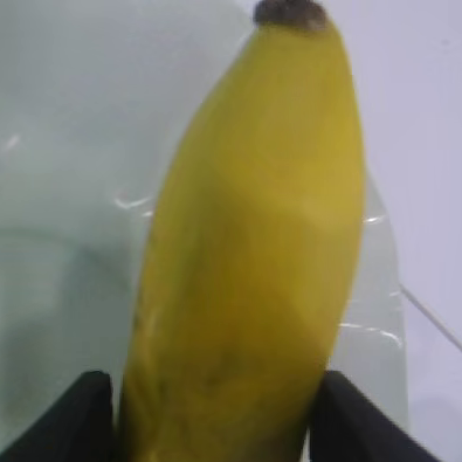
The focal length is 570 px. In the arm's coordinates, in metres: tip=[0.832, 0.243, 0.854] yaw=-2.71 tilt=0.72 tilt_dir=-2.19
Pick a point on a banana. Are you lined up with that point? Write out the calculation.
Banana: at (242, 292)
Spot straight below the gripper: (213, 413)
Error right in the picture: about -0.014 m (as if seen from straight overhead; perspective puts the point's pixel right of the landing spot)
Error up in the picture: about 0.027 m
Picture right, in the arm's axes = (cos(yaw), sin(yaw)) = (cos(-2.71), sin(-2.71)) = (-0.908, -0.418)
Picture up, in the arm's axes = (-sin(yaw), cos(yaw)) = (0.418, -0.908)
Move = error right * picture right + error up * picture up = -0.014 * (-0.908, -0.418) + 0.027 * (0.418, -0.908) = (0.024, -0.019) m
Goal = tip + move = (0.832, 0.243) + (0.024, -0.019) = (0.856, 0.224) m
Distance to move = sqrt(0.024^2 + (-0.019)^2) = 0.031 m
Lined up (within 0.02 m)? 0.031 >= 0.02, so no
